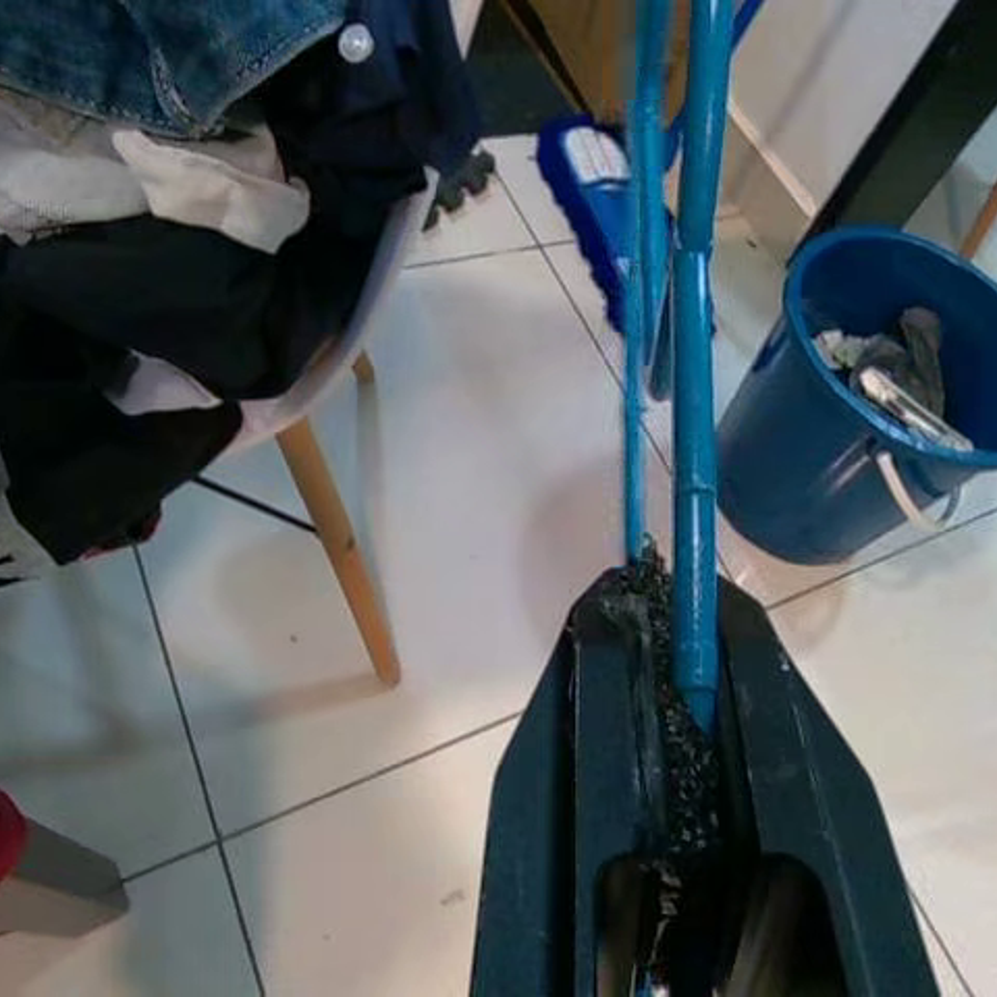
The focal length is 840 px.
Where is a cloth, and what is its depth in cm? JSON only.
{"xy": [50, 167], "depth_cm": 28.5}
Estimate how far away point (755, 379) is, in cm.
92.4
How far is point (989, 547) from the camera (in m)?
1.13
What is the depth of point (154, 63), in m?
0.27
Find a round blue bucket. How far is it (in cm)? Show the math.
Pixel: (821, 472)
Edge pixels: (827, 562), (963, 261)
Size in the image = sqrt((963 - 827)^2 + (562 - 261)^2) = 330 px
Physical size: about 36.9 cm
Distance = focal length * physical size / size in the image = 840 * 36.9 / 330 = 93.9 cm
